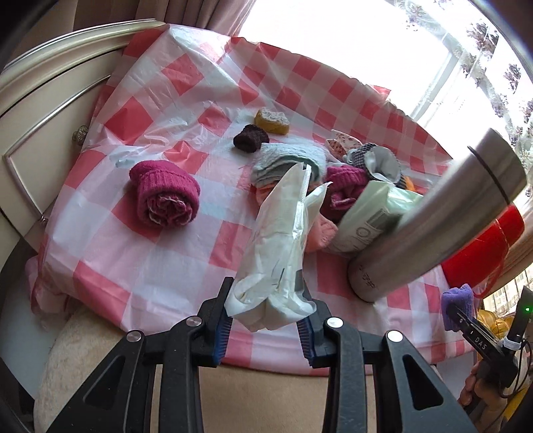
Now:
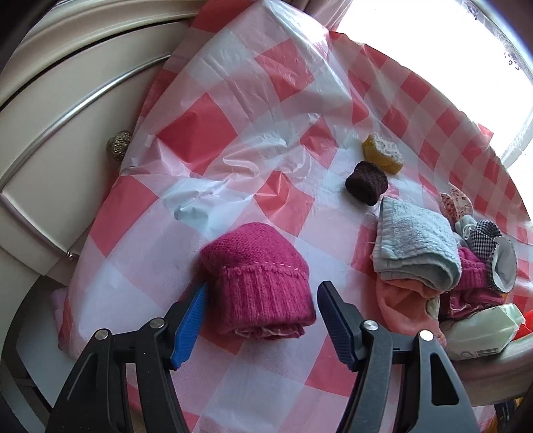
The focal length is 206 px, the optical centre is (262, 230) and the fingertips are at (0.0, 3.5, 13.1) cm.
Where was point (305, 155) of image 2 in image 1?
[203, 129]
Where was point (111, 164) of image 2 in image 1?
[74, 149]
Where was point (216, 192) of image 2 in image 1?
[140, 153]
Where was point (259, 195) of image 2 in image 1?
[167, 152]
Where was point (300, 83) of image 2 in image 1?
[193, 81]
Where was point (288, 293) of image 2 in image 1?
[174, 179]
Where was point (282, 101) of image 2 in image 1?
[181, 95]
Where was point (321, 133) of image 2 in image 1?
[215, 113]
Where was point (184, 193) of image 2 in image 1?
[121, 152]
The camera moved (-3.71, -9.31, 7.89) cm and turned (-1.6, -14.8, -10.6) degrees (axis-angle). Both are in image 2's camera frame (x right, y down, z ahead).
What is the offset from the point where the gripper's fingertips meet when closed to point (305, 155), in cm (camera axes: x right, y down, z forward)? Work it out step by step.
In image 1: (203, 129)
Lens distortion: too large to triangulate
Estimated depth ≈ 22.7 cm
Right of the camera ≈ 5.1 cm
Down from the camera ≈ -8.7 cm
Offset = (right, down, depth) − fingertips = (5.1, -8.7, 22.7) − (0.0, 3.5, 13.1) = (5.1, -12.2, 9.6) cm
Between the fingers? no
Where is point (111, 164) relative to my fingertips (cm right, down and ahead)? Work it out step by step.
In image 1: (74, 149)
Lens distortion: too large to triangulate
Estimated depth ≈ 14.4 cm
Right of the camera ≈ -13.9 cm
Down from the camera ≈ -6.0 cm
Offset = (right, down, depth) − fingertips = (-13.9, -6.0, 14.4) − (0.0, 3.5, 13.1) = (-13.9, -9.5, 1.3) cm
Between the fingers? no
